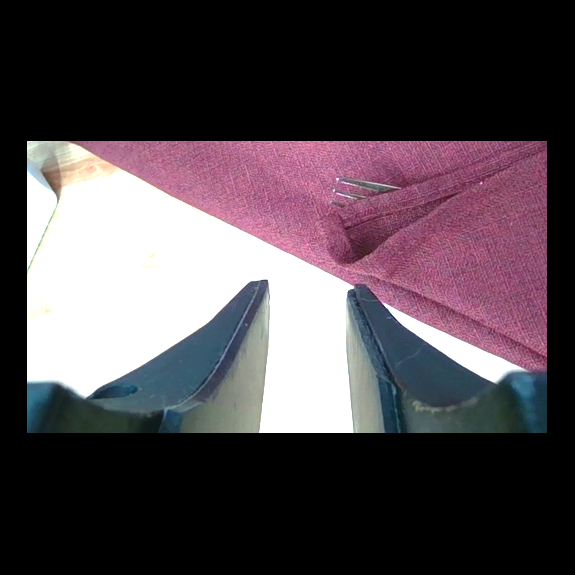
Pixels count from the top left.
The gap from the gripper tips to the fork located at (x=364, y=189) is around 3.3 in.
